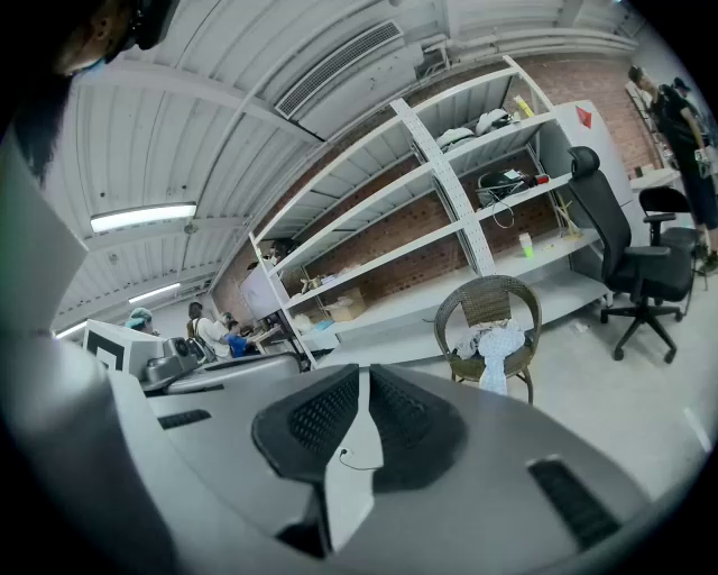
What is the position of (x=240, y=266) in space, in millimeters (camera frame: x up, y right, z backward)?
(387, -2696, -3197)

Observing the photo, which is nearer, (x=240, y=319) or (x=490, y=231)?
(x=490, y=231)

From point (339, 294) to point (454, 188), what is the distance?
5.963ft

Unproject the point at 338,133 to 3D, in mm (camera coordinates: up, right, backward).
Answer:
(1703, -296, -1518)

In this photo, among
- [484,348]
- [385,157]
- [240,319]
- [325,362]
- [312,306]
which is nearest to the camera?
[484,348]

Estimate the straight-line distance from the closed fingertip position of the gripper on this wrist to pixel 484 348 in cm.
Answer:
83.9

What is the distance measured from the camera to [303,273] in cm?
238.0

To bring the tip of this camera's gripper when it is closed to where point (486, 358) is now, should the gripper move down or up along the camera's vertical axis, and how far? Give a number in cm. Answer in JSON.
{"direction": "down", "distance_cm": 28.5}

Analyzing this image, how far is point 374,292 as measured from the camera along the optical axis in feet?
6.79

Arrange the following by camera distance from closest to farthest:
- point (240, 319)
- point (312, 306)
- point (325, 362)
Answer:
point (325, 362) < point (312, 306) < point (240, 319)

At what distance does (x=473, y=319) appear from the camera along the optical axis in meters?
0.91

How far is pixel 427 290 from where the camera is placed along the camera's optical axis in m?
1.42

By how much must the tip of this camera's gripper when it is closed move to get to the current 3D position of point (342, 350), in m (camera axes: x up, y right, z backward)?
(-0.808, -0.275, -1.990)

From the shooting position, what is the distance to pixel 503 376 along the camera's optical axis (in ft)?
1.69

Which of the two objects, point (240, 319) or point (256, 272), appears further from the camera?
point (240, 319)

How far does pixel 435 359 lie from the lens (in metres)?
1.40

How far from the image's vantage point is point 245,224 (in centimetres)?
259.8

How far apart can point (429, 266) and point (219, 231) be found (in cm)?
368.1

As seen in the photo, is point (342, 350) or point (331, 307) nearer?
point (331, 307)

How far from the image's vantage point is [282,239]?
180.5cm

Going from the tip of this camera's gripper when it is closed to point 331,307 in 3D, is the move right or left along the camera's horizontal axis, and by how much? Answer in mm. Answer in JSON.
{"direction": "left", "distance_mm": 318}

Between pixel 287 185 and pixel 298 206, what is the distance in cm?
92.2

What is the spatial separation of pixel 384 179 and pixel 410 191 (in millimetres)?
484

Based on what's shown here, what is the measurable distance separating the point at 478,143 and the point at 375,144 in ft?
2.48

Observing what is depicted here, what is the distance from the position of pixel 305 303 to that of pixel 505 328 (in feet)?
8.11

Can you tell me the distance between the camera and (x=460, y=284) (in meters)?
1.16

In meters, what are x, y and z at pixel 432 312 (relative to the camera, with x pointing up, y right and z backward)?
(-0.314, 0.754, -1.790)
